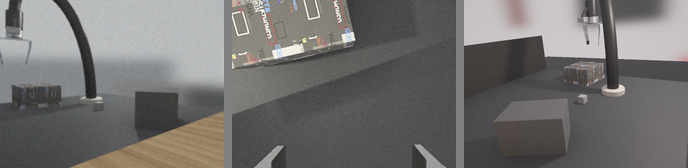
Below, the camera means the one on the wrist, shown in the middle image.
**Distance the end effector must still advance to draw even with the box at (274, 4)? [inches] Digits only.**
2.8

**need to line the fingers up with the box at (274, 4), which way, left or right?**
left

